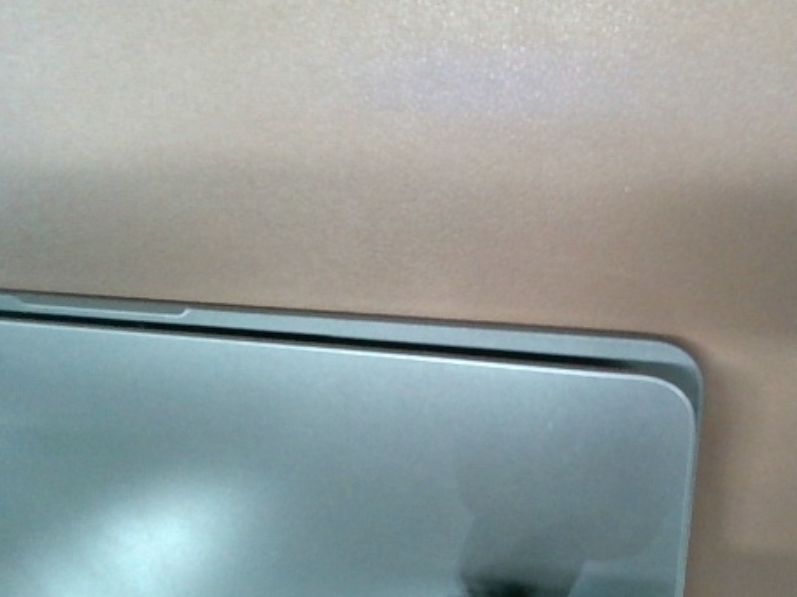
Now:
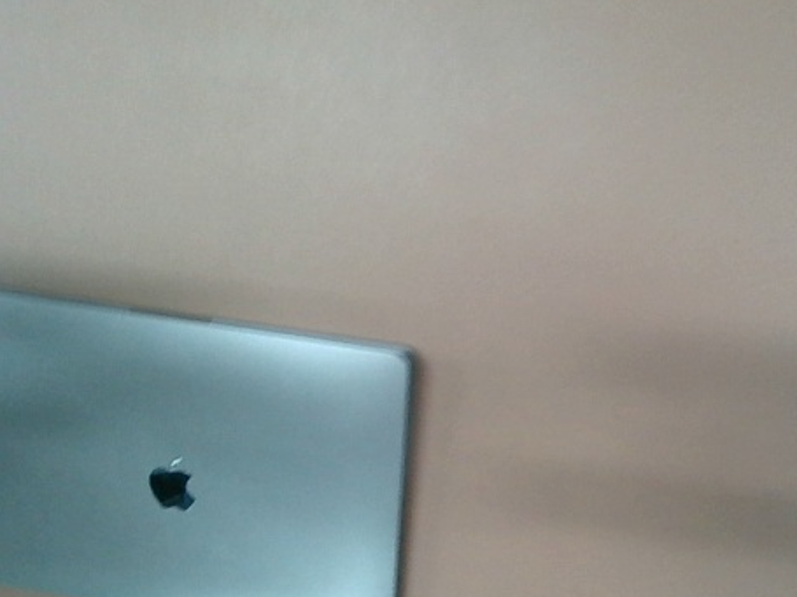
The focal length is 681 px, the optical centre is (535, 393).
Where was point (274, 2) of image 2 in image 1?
out of view
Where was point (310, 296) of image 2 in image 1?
[400, 231]
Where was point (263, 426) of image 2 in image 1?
[328, 544]
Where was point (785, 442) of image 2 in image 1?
out of view
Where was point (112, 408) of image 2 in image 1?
[39, 509]
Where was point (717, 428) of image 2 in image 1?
out of view
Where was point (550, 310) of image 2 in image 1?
out of view
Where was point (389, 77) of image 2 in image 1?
out of view
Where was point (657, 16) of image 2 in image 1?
out of view
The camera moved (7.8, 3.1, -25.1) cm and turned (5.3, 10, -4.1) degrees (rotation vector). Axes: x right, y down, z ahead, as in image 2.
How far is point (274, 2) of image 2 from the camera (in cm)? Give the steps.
In image 1: out of view, so can't triangulate
Depth: about 36.3 cm
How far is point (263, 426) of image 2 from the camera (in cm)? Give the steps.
In image 1: (328, 544)
Lens distortion: small
With the camera's turn undone = (328, 544) rotated by (-5.3, -10, 4.1) degrees = (168, 605)
Disparity in y = 605 - 426 = 179 px
Pixels from centre = 605 - 393 = 212 px
Depth = (focal length * move down - pixels from centre * move ahead) / disparity = (681 * 3.1 - 212 * (-25.1)) / 179 = (2111.1 - (-5321.2)) / 179 = 7432.3 / 179 = 41.5 cm
